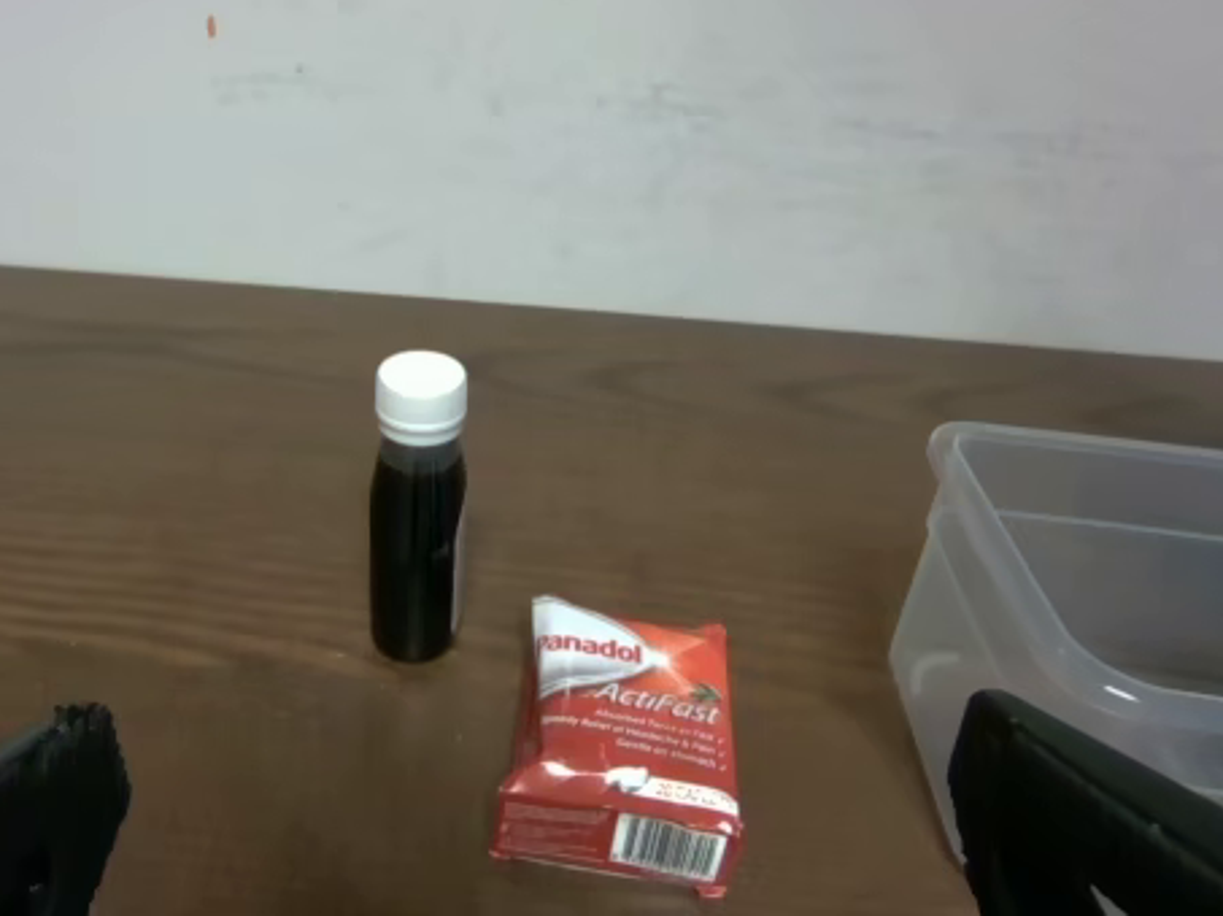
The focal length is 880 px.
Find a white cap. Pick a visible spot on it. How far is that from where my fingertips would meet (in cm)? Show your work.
Where the fingertips would meet: at (508, 742), depth ≈ 9.5 cm
White cap: at (422, 376), depth ≈ 28.1 cm
Forward = object depth - fingertip depth = 28.1 - 9.5 = 18.6 cm
Right of the fingertips ≈ -2.9 cm
Down from the fingertips ≈ -5.1 cm
Straight-line distance = √(forward² + right² + down²) = √(18.6² + (-2.9)² + (-5.1)²) = 19.5 cm
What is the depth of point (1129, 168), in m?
0.54
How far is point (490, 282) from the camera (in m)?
0.59
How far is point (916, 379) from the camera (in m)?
0.56
